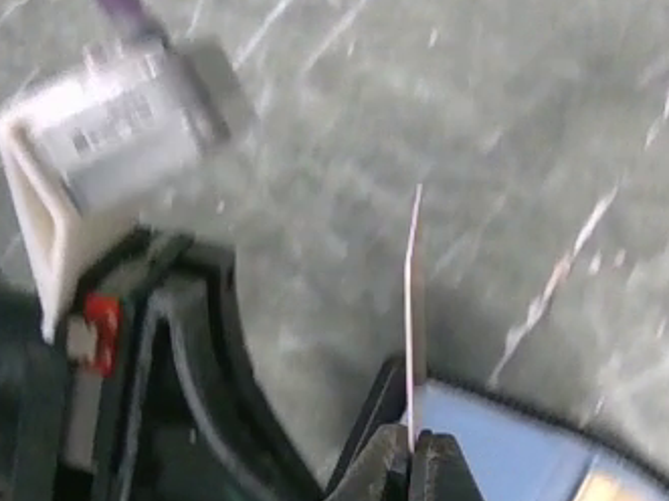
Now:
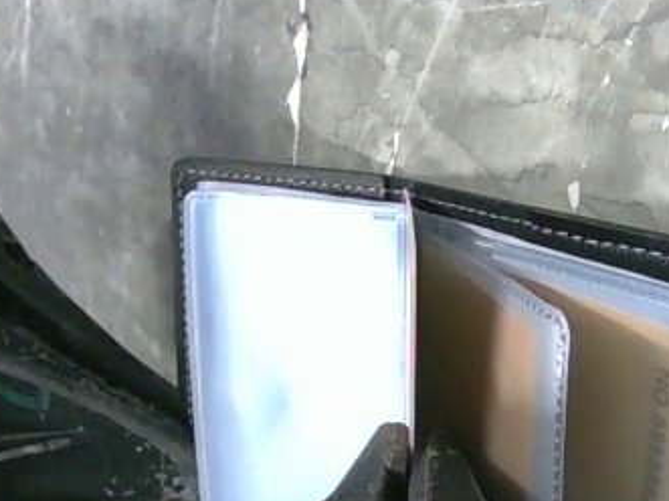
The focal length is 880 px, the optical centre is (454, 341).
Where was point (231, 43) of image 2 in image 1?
[465, 272]
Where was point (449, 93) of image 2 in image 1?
[654, 401]
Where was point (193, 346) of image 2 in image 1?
hidden
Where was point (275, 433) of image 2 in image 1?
out of view
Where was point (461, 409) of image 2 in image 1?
out of view
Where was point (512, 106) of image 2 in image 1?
out of view
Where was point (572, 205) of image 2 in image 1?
out of view
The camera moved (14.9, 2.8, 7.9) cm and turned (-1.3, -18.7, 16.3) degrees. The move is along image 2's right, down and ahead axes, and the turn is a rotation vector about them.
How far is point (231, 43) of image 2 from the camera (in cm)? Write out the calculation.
In image 1: (465, 272)
Lens distortion: small
Corrected for the turn = (465, 272) rotated by (1.3, 18.7, -16.3) degrees = (736, 205)
Parallax in x = 736 − 231 = 505 px
Pixels from centre = 736 − 454 = 282 px
Depth = (focal length × move right − pixels from centre × move ahead) ÷ parallax = (880 × 14.9 − 282 × 7.9) ÷ 505 = (13112 − 2227.8) ÷ 505 = 10884.2 ÷ 505 = 21.6 cm
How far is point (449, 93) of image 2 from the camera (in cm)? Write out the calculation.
In image 1: (654, 401)
Lens distortion: small
Corrected for the turn = (654, 401) rotated by (1.3, 18.7, -16.3) degrees = (997, 276)
Parallax in x = 997 − 449 = 548 px
Pixels from centre = 997 − 454 = 543 px
Depth = (focal length × move right − pixels from centre × move ahead) ÷ parallax = (880 × 14.9 − 543 × 7.9) ÷ 548 = (13112 − 4289.7) ÷ 548 = 8822.3 ÷ 548 = 16.1 cm
